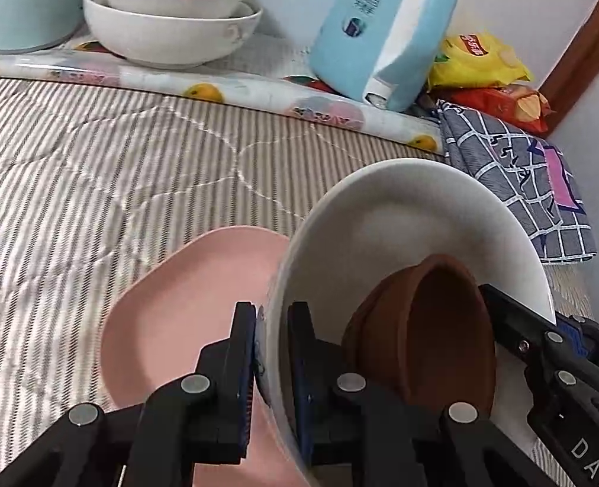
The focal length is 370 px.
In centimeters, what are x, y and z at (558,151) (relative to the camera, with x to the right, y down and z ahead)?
(40.8, -13.2, 44.9)

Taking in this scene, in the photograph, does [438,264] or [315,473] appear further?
[438,264]

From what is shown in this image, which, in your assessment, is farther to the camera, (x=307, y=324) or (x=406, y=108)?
(x=406, y=108)

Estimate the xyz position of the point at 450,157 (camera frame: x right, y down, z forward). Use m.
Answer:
(0.169, -0.093, 0.372)

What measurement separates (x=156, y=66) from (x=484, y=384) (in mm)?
346

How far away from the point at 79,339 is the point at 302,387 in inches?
6.53

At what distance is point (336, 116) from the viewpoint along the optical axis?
13.70 inches

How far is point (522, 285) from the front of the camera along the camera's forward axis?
0.430ft

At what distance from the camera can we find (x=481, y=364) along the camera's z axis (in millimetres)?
120

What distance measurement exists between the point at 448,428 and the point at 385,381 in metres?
0.028

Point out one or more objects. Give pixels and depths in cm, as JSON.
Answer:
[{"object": "fruit-print mat", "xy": [216, 92], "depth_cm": 31.1}, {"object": "white bowl", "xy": [406, 217], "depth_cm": 14.0}]

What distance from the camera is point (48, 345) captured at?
0.171m

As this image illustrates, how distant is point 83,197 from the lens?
0.752 ft

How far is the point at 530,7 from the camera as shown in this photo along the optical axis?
1.376 ft

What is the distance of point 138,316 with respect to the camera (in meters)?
0.182

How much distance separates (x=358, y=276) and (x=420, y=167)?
0.048m

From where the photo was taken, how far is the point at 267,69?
1.283ft

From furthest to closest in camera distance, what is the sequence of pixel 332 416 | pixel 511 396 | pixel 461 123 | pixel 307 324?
1. pixel 461 123
2. pixel 511 396
3. pixel 307 324
4. pixel 332 416
